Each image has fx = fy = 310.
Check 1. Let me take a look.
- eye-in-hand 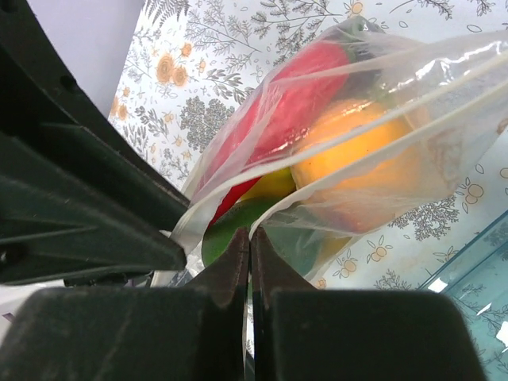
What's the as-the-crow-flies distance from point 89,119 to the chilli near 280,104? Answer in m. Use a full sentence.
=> The estimated distance from the chilli near 280,104 to point 89,119 is 0.086 meters.
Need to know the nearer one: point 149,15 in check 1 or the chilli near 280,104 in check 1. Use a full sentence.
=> Measured from the camera, the closer of point 149,15 in check 1 and the chilli near 280,104 in check 1 is the chilli near 280,104 in check 1.
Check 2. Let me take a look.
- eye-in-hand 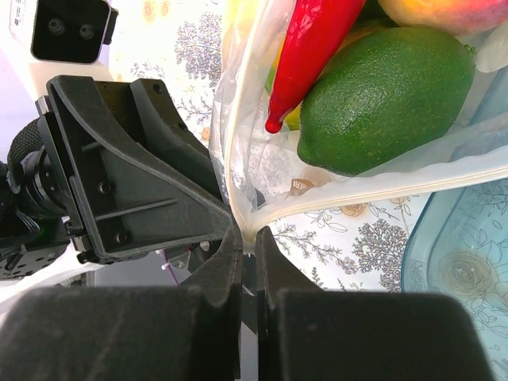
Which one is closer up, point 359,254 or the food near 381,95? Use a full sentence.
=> Weighing point 359,254 against the food near 381,95 for camera distance, the nearer is the food near 381,95.
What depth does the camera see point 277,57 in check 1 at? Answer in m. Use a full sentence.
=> Looking through the camera, point 277,57 in check 1 is about 0.362 meters away.
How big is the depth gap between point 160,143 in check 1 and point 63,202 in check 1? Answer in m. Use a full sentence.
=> How much farther point 160,143 in check 1 is than point 63,202 in check 1 from the camera: 0.403 meters.
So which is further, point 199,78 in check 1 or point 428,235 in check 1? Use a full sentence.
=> Between point 199,78 in check 1 and point 428,235 in check 1, the object deeper in the scene is point 199,78 in check 1.
